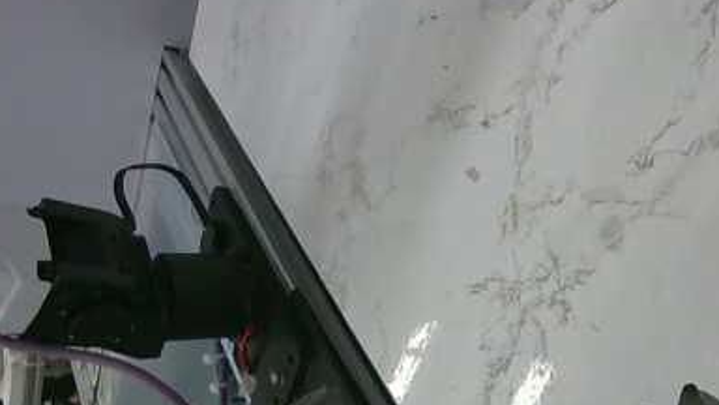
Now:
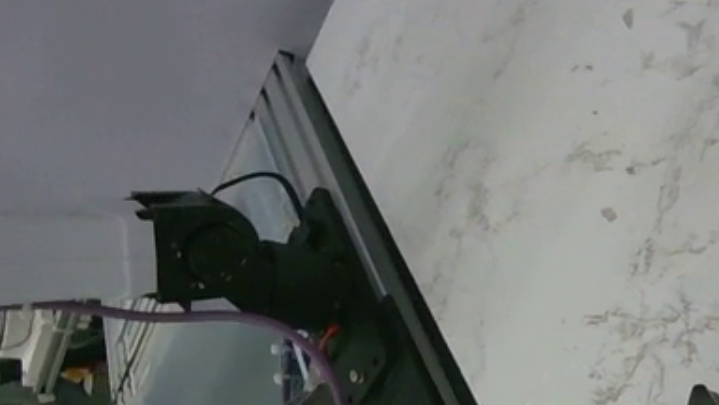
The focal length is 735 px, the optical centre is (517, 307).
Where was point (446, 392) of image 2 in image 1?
[361, 382]
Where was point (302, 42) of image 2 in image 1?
[182, 34]
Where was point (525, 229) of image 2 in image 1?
[402, 202]
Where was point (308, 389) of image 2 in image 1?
[242, 394]
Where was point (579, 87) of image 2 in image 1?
[428, 41]
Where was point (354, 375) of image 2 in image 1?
[275, 377]
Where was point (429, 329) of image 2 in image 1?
[336, 318]
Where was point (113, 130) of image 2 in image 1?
[8, 160]
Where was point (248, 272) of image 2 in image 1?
[140, 292]
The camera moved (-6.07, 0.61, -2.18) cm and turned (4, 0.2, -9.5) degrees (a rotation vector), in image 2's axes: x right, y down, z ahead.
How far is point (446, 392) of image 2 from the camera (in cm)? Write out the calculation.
Match in image 1: (361, 382)
Lens distortion: small
Without the rotation = (361, 382) rotated by (-4, -0.2, 9.5) degrees = (342, 407)
Shift in x = 342 - 446 = -104 px
Pixels from centre = 342 - 517 = -175 px
Depth = (focal length × move right - pixels from centre × move ahead) / shift = (735 × (-6.07) - (-175) × (-2.18)) / (-104) = (-4461.45 - 381.5) / (-104) = -4842.95 / (-104) = 46.6 cm
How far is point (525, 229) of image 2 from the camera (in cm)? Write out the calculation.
Match in image 1: (402, 202)
Lens distortion: small
Without the rotation = (402, 202) rotated by (-4, -0.2, 9.5) degrees = (415, 236)
Shift in x = 415 - 525 = -110 px
Pixels from centre = 415 - 517 = -102 px
Depth = (focal length × move right - pixels from centre × move ahead) / shift = (735 × (-6.07) - (-102) × (-2.18)) / (-110) = (-4461.45 - 222.36) / (-110) = -4683.81 / (-110) = 42.6 cm
